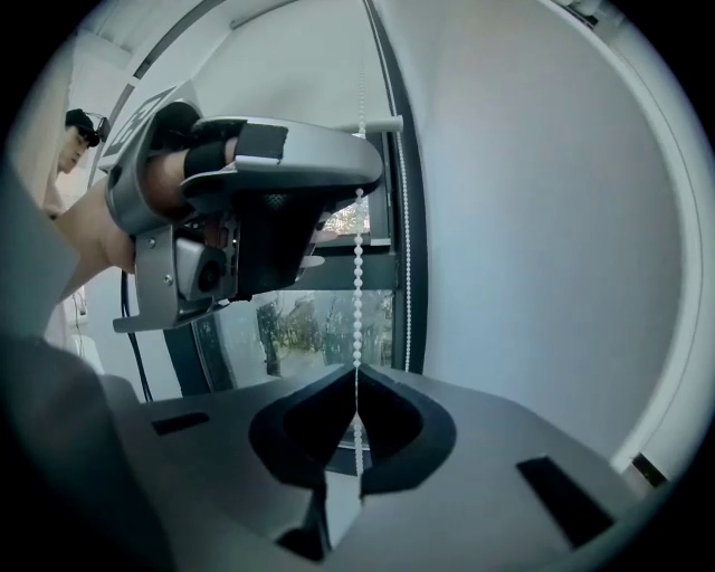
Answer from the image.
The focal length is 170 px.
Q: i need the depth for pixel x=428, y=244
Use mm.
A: Around 227 mm
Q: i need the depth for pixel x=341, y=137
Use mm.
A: Around 83 mm
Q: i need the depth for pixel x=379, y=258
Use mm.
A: Around 280 mm
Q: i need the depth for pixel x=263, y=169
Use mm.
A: Around 74 mm
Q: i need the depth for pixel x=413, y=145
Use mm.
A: Around 205 mm
